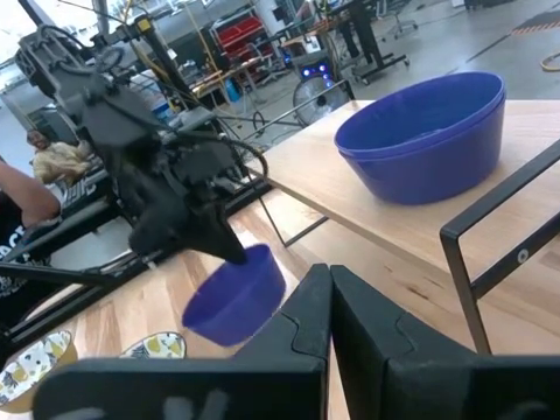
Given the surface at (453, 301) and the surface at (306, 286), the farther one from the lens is the surface at (453, 301).
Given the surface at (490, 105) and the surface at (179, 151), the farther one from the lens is the surface at (179, 151).
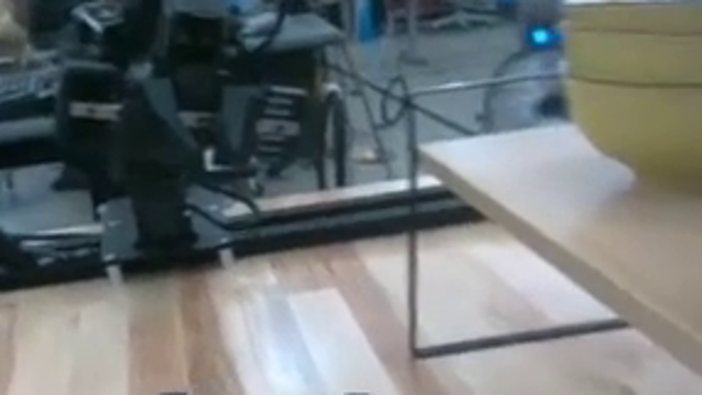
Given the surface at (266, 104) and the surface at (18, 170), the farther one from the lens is the surface at (18, 170).
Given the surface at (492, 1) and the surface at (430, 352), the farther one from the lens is the surface at (492, 1).
